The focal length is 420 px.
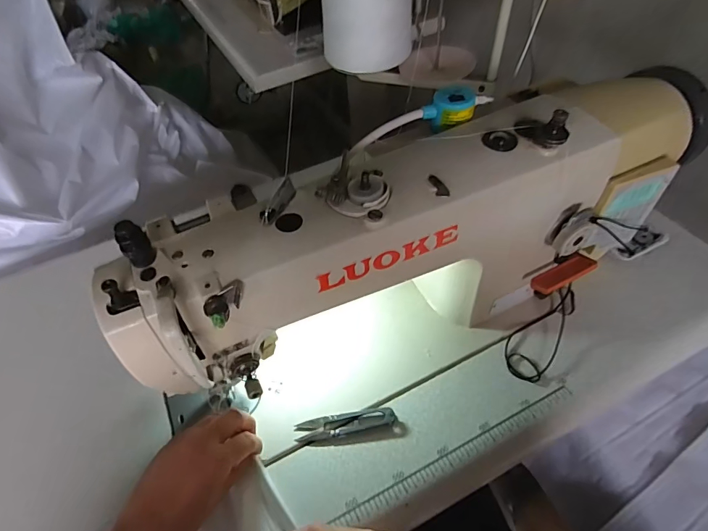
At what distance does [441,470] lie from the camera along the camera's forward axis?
1.356 ft

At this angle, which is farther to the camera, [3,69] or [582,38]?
[582,38]

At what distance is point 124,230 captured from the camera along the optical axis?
0.28 metres

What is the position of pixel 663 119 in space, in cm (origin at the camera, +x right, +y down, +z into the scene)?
(29.0, -13.7, 40.5)

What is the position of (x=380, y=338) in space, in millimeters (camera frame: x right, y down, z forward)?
(32, 87, 501)

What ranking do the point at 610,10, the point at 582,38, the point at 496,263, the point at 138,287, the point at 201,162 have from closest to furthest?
the point at 138,287
the point at 496,263
the point at 610,10
the point at 582,38
the point at 201,162

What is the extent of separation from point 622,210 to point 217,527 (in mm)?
503

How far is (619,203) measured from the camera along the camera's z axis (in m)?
0.43

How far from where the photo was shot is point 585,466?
0.63 meters

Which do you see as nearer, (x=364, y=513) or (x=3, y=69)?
(x=364, y=513)

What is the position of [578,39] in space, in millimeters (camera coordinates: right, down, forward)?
(469, -473, 894)

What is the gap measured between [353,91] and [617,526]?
1180 millimetres

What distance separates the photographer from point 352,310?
20.29 inches

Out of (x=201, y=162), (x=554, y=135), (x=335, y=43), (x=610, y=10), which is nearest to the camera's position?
(x=554, y=135)

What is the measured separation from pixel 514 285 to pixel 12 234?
0.77 meters

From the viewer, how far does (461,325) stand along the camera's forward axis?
0.51 meters

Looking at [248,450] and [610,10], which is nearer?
[248,450]

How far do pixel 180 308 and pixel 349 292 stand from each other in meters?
0.13

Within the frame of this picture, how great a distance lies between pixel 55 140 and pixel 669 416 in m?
1.19

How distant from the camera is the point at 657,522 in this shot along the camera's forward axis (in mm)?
570

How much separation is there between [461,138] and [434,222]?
0.10 meters

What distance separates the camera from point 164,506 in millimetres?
325

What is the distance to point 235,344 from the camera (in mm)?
336
